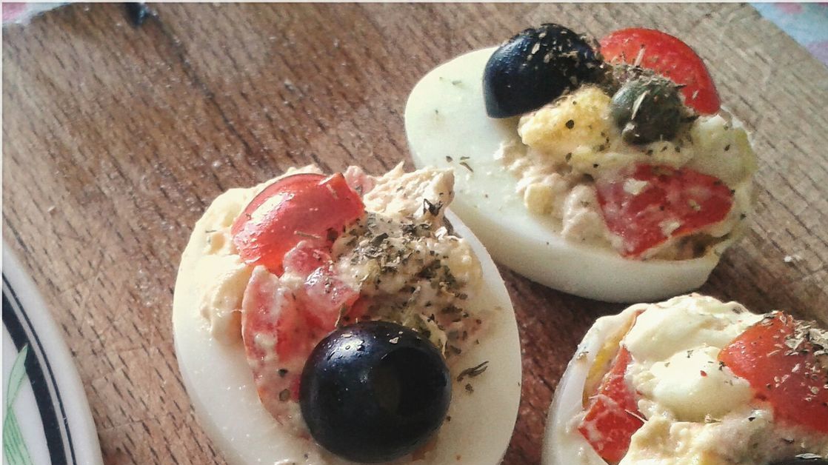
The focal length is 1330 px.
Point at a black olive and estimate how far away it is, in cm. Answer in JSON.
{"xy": [373, 392], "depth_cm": 17.0}
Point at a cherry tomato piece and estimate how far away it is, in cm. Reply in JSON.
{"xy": [290, 322], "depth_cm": 17.9}
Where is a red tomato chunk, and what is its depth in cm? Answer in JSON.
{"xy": [662, 206], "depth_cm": 20.9}
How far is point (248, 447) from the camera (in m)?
0.181
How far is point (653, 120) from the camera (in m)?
0.205
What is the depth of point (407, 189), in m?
0.196
